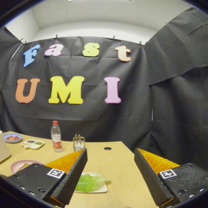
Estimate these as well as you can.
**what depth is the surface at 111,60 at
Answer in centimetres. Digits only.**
105.7

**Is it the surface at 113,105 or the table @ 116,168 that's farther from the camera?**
surface at 113,105

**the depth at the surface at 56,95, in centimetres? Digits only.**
91.7

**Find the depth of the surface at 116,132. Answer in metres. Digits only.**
0.990

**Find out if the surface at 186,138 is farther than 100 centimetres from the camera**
nope

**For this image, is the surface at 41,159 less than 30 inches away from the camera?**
yep

